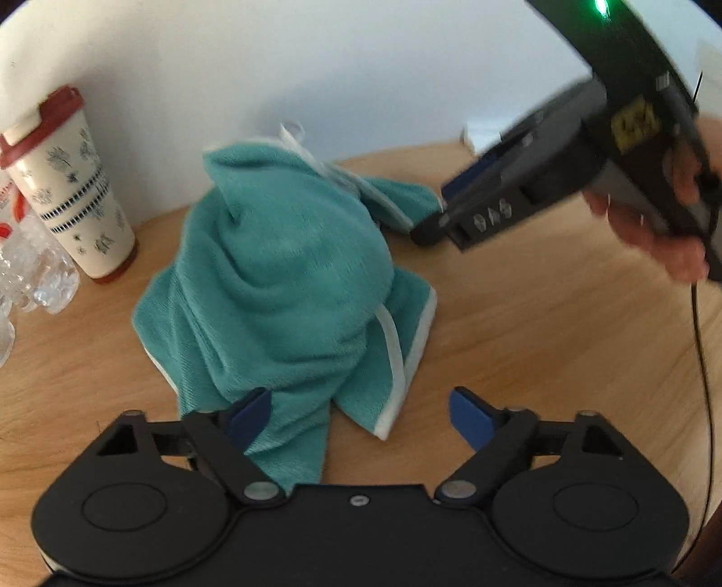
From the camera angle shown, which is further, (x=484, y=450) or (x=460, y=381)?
(x=460, y=381)

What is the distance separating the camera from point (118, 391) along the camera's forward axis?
199mm

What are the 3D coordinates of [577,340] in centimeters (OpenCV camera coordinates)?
(16.3, 2.6, 21.6)

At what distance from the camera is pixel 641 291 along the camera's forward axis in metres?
0.236

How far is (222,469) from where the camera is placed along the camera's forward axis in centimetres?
6.5

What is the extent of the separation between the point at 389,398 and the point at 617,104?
184mm

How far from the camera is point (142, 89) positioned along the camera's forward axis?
0.211m

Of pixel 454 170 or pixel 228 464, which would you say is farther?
pixel 454 170

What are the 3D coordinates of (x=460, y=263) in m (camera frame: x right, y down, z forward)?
(0.078, -0.034, 0.256)

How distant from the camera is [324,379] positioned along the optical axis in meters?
0.187

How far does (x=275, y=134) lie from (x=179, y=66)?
0.421 feet

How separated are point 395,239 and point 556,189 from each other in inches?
6.52

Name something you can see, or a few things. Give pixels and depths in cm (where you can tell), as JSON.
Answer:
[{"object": "teal towel", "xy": [289, 289]}, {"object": "cream tumbler", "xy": [68, 190]}, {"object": "wooden bench", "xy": [542, 339], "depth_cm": 21.8}]

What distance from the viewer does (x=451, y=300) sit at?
0.779 feet

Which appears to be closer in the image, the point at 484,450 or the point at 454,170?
the point at 484,450

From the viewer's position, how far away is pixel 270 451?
171 millimetres

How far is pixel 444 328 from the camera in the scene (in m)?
0.226

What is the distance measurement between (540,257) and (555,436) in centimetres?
21.7
